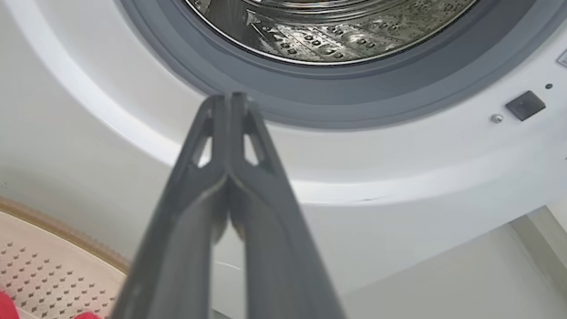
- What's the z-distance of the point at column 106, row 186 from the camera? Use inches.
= 18.1
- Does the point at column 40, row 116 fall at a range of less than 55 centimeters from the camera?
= yes
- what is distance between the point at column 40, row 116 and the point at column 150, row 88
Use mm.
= 108
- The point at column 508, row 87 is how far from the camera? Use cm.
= 37.0
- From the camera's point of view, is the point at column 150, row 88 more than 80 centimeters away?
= no
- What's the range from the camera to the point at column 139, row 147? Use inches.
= 16.3
